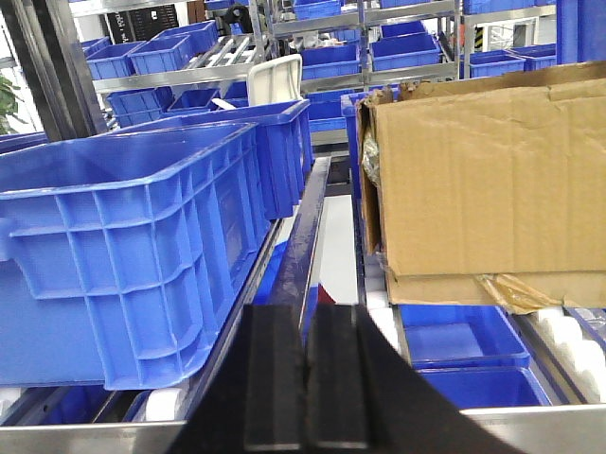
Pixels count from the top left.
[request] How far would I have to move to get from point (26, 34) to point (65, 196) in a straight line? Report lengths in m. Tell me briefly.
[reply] That's roughly 0.676 m.
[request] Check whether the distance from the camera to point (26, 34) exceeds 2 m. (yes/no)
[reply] No.
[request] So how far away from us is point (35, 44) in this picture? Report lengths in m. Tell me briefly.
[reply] Somewhere near 0.839 m.
